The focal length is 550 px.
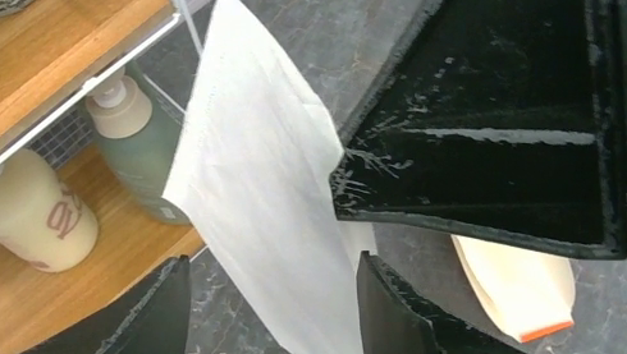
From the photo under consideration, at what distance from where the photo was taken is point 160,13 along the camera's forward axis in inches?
13.59

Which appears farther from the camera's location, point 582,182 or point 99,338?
point 582,182

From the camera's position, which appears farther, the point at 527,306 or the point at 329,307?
the point at 527,306

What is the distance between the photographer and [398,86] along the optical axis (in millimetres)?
127

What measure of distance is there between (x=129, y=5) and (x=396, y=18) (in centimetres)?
39.7

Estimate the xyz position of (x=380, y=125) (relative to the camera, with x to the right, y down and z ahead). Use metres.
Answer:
(0.016, -0.012, 0.134)

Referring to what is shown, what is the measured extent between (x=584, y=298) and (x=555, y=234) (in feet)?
1.39

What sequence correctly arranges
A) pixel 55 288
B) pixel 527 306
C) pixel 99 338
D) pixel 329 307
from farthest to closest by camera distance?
pixel 55 288 > pixel 527 306 > pixel 329 307 > pixel 99 338

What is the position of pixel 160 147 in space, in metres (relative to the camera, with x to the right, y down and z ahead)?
(-0.124, -0.023, 0.439)

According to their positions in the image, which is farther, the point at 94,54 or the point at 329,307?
the point at 94,54

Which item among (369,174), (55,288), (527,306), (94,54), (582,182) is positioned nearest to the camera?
(582,182)

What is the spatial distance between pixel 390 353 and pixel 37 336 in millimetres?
488

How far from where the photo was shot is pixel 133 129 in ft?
1.39

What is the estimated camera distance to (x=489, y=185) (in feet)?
0.41

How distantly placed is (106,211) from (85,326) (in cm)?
49.4

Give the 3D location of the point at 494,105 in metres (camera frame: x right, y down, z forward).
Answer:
(0.037, -0.015, 0.118)

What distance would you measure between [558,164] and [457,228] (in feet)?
0.09

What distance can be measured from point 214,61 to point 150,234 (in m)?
0.41

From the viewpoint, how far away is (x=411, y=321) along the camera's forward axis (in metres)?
0.10

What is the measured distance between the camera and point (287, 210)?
0.537 feet

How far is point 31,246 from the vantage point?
0.47 metres

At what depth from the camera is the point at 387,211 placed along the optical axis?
140mm

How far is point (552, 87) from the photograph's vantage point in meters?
0.11
